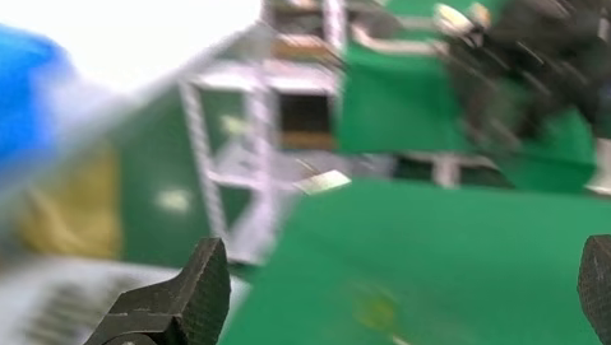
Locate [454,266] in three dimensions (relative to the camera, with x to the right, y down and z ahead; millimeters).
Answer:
(185, 116, 665)

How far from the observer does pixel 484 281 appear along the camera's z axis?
2.083ft

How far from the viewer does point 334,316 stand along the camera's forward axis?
0.610 m

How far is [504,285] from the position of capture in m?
0.625

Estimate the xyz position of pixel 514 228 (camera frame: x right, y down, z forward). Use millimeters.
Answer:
(282, 75, 719)

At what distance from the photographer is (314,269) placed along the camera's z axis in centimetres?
68.9

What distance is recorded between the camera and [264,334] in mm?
598

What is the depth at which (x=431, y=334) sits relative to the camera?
22.50 inches

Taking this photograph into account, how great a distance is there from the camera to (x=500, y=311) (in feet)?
1.936

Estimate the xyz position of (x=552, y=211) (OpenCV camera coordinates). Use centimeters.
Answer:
(34.8, 5.5, 74.5)

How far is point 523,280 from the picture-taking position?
0.630 metres

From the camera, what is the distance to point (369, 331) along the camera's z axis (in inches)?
23.09
